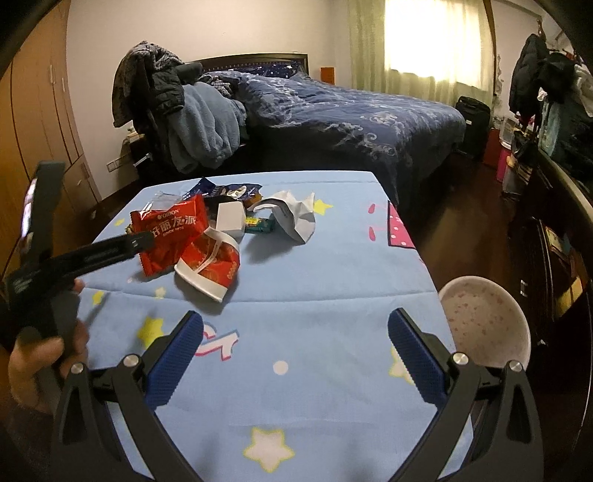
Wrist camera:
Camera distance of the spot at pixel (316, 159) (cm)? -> 73.3cm
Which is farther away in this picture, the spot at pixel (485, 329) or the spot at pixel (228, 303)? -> the spot at pixel (485, 329)
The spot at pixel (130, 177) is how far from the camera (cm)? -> 167.1cm
